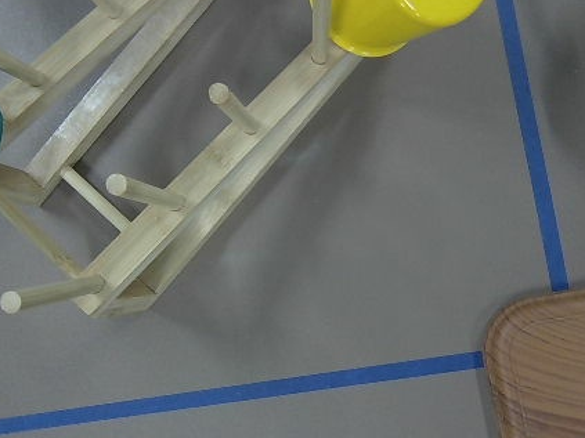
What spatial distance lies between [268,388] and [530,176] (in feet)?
0.679

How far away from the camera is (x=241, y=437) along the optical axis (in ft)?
1.317

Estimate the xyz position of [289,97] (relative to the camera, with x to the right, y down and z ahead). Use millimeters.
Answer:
(-2, -66, 351)

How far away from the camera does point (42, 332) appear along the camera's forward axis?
1.386ft

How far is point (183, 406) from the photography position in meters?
0.407

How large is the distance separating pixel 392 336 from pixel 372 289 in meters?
0.031

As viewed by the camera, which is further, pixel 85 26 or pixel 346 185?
pixel 346 185

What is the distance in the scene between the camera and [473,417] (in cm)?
38.5

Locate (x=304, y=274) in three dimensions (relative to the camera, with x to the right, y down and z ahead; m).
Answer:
(0.008, 0.035, 0.404)

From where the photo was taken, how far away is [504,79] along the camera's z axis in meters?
0.398

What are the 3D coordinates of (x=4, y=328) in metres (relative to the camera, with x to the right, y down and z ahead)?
(-0.191, 0.073, 0.426)

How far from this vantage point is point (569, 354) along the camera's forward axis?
37.1cm

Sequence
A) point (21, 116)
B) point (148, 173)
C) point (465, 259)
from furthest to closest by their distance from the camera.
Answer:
point (148, 173) → point (465, 259) → point (21, 116)

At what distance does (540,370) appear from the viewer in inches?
14.66

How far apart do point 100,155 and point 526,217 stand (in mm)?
274

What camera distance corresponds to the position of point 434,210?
0.397 m

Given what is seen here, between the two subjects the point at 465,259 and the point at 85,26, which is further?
the point at 465,259

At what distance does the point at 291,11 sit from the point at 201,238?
0.518ft

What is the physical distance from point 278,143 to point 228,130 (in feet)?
0.186

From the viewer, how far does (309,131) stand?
41.0cm

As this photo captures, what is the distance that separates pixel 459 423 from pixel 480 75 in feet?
0.698

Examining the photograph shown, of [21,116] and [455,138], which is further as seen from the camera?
[455,138]

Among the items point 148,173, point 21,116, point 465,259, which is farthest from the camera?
point 148,173
